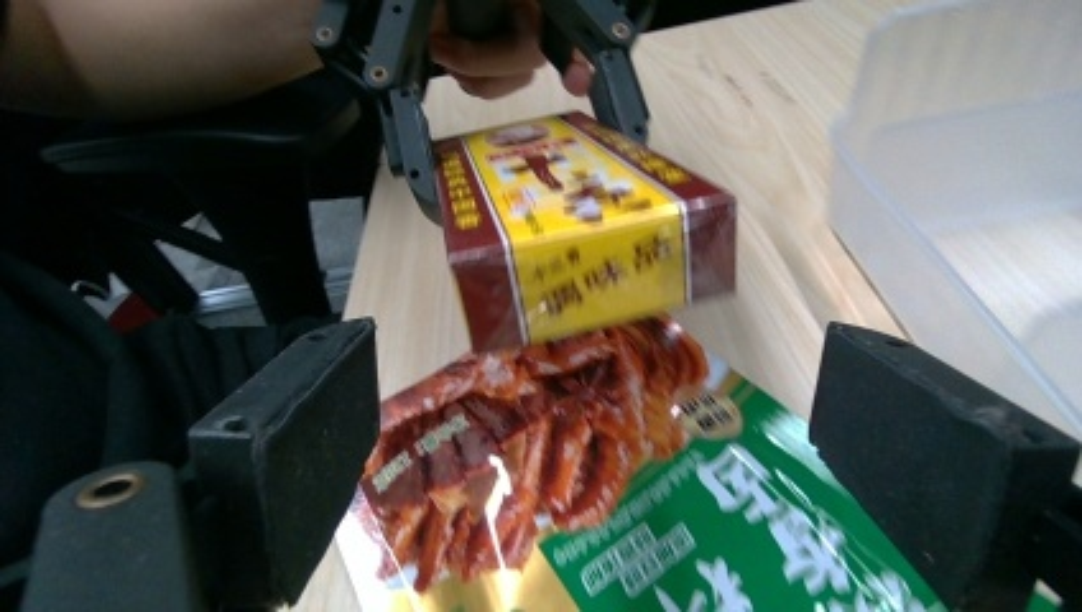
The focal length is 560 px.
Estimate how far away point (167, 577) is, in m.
0.05
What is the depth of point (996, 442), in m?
0.06
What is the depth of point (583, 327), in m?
0.12
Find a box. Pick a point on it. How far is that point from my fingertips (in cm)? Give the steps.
Where the fingertips would meet: at (584, 338), depth ~ 11.2 cm
Box: at (590, 230), depth ~ 10.8 cm
Ahead = object depth - fingertip depth = 10.8 - 11.2 = -0.4 cm
Right of the fingertips ~ 0.1 cm
Down from the fingertips ~ -2.1 cm
Straight-line distance = sqrt(ahead**2 + right**2 + down**2) = sqrt((-0.4)**2 + 0.1**2 + (-2.1)**2) = 2.1 cm
